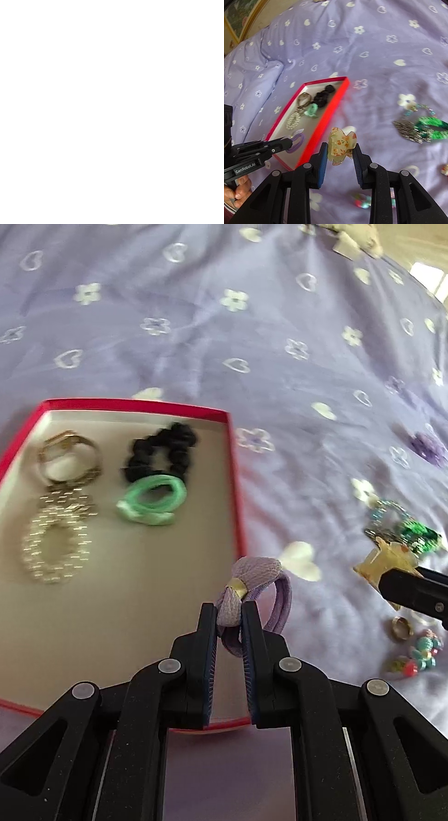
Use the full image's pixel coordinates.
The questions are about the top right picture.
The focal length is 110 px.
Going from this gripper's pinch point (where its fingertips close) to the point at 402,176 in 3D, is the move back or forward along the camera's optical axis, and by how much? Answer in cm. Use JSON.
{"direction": "back", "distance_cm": 6.9}

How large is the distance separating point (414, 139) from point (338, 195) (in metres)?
0.150

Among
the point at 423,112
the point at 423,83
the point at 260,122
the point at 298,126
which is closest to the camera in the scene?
the point at 423,112

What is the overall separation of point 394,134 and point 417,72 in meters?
0.188

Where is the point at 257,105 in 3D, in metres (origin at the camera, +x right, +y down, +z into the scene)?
(-0.498, -0.052, 0.544)

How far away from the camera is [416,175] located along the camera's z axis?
96mm

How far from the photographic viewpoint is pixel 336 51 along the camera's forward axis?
0.435m

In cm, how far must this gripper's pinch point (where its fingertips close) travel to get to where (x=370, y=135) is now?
7.9

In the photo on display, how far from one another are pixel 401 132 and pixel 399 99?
3.08 inches

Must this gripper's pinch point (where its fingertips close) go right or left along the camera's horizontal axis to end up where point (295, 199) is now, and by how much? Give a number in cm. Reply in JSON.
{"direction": "left", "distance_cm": 2.9}

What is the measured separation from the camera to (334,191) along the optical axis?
0.441 ft

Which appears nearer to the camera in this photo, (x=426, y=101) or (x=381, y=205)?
(x=381, y=205)

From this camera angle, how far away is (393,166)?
126mm

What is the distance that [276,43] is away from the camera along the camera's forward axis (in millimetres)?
527

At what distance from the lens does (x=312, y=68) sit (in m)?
0.483

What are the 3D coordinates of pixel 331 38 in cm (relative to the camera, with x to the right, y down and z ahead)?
(-2.6, -35.7, 42.6)

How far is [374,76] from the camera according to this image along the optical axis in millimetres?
276

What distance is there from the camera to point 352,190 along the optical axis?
126mm

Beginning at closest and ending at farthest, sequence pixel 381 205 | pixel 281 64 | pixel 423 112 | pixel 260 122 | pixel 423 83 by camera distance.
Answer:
pixel 381 205 < pixel 423 112 < pixel 423 83 < pixel 260 122 < pixel 281 64

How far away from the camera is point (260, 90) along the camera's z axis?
55.3cm

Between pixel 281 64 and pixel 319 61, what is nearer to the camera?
pixel 319 61

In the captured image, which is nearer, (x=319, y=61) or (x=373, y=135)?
(x=373, y=135)

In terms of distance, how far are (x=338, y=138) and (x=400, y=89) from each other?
188 millimetres

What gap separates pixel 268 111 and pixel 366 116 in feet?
1.646

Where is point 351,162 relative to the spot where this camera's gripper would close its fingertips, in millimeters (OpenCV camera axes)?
(22, 38, 35)

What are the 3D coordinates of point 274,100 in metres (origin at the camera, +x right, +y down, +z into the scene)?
(-0.342, -0.069, 0.526)

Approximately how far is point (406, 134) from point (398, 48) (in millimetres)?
325
